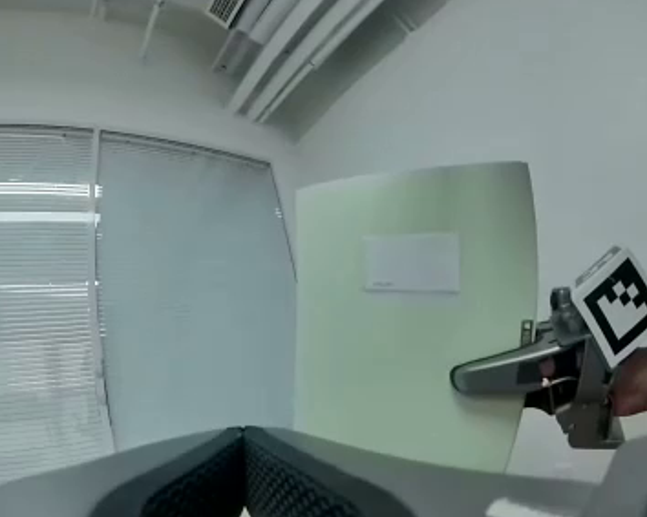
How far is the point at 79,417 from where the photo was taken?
0.623 meters

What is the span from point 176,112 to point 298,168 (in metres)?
1.005

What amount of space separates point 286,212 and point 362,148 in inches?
27.84

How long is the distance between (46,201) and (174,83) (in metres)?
1.324

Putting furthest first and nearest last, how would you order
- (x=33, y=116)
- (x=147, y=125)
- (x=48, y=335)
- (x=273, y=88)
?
(x=273, y=88), (x=147, y=125), (x=33, y=116), (x=48, y=335)

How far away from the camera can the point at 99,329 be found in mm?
805

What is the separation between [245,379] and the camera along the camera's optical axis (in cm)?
118.0

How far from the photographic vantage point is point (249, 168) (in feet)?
5.828

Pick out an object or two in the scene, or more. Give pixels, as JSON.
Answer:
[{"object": "board", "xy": [412, 315]}]

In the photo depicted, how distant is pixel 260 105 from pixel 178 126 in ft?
2.547

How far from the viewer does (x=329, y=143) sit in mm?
2125

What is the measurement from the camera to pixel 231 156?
5.587 feet

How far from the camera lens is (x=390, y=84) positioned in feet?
6.179

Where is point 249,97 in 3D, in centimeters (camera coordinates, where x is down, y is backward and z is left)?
(-132.1, -206.1, 53.9)

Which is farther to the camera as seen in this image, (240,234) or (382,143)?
(382,143)

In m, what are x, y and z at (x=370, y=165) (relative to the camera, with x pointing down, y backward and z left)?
(-0.630, -1.895, -0.324)

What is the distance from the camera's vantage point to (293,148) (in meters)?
2.275

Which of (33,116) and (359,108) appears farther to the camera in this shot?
(359,108)
